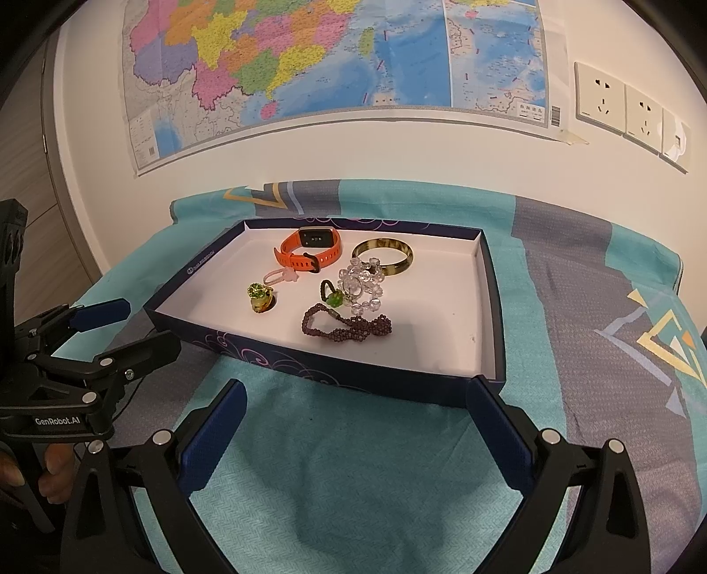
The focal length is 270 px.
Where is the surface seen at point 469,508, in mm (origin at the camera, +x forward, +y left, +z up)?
(99, -58, -102)

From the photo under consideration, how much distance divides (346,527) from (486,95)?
436mm

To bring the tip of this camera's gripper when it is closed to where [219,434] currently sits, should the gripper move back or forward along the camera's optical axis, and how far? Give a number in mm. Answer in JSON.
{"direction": "back", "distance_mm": 49}

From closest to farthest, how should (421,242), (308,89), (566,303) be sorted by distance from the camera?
(566,303)
(421,242)
(308,89)

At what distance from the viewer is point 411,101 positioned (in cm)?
27.8

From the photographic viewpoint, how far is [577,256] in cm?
28.9

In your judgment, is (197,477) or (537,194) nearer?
(197,477)

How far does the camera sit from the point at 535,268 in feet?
0.784

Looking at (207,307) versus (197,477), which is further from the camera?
(207,307)

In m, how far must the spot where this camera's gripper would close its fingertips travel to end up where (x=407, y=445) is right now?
0.049

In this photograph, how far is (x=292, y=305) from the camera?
23.1 centimetres

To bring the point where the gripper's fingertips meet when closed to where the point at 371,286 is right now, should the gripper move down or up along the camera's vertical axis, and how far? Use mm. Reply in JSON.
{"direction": "up", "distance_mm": 53}

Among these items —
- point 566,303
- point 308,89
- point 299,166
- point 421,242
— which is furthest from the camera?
point 299,166

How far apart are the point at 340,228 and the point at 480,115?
0.791 feet

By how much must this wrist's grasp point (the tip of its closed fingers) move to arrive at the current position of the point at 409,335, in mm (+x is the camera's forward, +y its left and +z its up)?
(64, -39, 15)

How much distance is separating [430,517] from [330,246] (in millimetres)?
270

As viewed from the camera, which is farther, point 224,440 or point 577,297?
point 577,297

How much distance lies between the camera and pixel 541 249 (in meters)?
0.271

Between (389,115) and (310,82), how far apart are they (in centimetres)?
13.0

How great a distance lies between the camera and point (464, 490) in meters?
0.107

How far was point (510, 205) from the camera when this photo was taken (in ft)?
0.994

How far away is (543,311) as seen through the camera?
0.195 metres

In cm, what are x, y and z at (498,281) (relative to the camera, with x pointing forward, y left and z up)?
(23.0, -13.6, 2.2)

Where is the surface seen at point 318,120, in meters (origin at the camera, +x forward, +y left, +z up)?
(0.331, 0.053, 0.275)

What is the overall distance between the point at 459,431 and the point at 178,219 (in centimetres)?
65.7

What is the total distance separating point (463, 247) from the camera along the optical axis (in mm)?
267

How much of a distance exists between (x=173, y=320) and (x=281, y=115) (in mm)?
348
